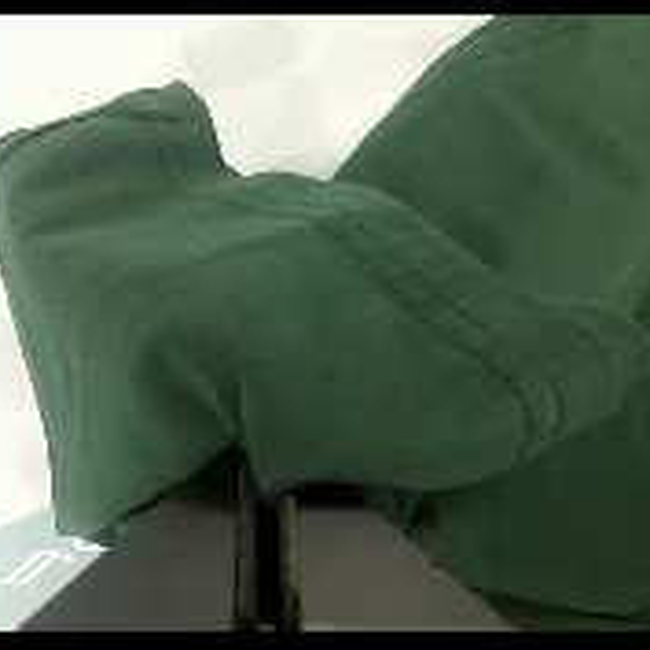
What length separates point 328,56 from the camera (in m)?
0.32

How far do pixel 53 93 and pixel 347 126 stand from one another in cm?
10.4

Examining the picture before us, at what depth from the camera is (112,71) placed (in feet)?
1.01

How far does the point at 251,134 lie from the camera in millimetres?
315

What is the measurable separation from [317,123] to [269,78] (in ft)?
0.07

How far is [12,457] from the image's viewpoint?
0.32m

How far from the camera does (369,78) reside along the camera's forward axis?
0.32m

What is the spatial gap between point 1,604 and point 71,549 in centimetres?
3.4

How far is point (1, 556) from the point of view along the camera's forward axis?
1.048 feet

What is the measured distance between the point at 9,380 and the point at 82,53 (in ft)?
0.39

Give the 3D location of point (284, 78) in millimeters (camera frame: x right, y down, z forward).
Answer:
(-14, -87, 314)

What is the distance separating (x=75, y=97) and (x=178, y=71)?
0.04 m

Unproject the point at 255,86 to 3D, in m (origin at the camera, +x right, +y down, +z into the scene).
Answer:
(-0.025, -0.085, 0.313)

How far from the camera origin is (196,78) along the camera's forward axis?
12.24 inches

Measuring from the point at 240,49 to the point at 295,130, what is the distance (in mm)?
34

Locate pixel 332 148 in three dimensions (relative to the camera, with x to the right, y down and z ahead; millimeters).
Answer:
(3, -63, 318)

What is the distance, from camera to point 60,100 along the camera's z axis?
0.31 meters

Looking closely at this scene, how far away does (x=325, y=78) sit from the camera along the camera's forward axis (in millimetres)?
316
